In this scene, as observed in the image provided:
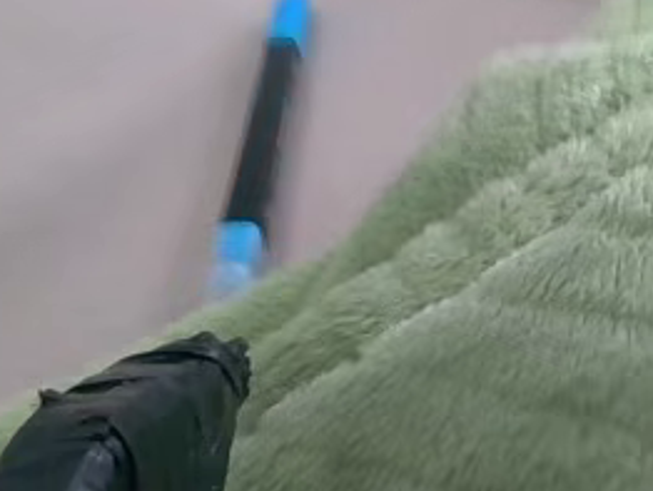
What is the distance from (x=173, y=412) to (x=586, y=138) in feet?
0.249

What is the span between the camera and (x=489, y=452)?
4.13 inches

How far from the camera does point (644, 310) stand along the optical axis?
0.343 ft

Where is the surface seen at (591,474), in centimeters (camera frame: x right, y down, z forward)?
(2.8, 2.5, 10.2)

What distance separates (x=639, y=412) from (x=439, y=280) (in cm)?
3.5

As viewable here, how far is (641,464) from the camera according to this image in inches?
3.98

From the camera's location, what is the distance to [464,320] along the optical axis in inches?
4.35

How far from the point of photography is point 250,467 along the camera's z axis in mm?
114

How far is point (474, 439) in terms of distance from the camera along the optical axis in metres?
0.106

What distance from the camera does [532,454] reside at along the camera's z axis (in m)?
0.104

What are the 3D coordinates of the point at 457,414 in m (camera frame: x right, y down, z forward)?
(0.015, 0.019, 0.107)

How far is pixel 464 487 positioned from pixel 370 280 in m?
0.037

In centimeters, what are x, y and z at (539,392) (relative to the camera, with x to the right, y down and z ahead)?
(2.3, 1.6, 10.5)

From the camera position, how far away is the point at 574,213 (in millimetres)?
121

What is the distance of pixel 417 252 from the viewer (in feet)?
0.439
